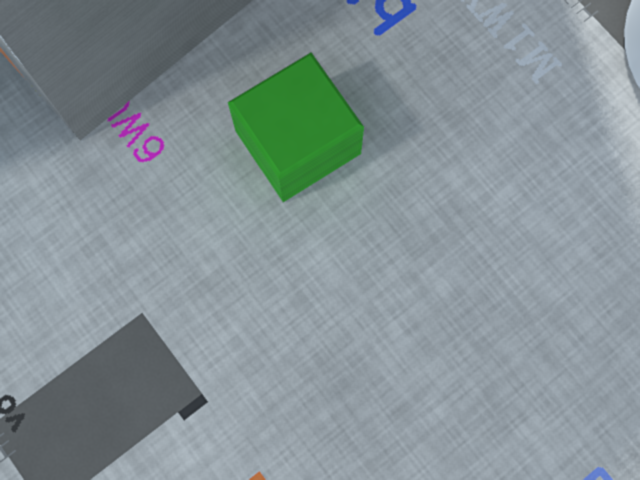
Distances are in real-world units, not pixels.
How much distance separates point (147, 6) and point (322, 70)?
0.196 feet

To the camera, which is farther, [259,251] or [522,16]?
[522,16]

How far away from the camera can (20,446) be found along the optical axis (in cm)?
29.9

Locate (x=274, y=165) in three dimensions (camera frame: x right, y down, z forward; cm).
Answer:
(-1.5, -2.4, 29.1)

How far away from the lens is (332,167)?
0.315 metres

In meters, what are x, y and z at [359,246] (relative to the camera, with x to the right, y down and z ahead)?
(0.014, 0.002, 0.314)

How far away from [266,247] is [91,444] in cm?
8.8

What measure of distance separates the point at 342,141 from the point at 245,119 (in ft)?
0.107

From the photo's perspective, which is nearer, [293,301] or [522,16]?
[293,301]

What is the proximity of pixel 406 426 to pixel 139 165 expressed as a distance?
0.428 ft

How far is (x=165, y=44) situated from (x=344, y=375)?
13.0 centimetres

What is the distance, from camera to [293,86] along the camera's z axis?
29.7 cm

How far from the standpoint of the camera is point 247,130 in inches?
11.60

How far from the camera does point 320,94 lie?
0.296 metres

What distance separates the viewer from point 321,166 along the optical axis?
1.004ft

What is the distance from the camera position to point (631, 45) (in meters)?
0.322

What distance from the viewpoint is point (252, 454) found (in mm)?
298

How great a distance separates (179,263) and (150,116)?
2.20 inches

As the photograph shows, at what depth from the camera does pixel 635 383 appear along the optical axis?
0.302 meters

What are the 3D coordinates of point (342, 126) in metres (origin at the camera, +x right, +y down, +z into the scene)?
(0.007, -0.037, 0.294)

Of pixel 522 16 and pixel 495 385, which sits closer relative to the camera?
pixel 495 385
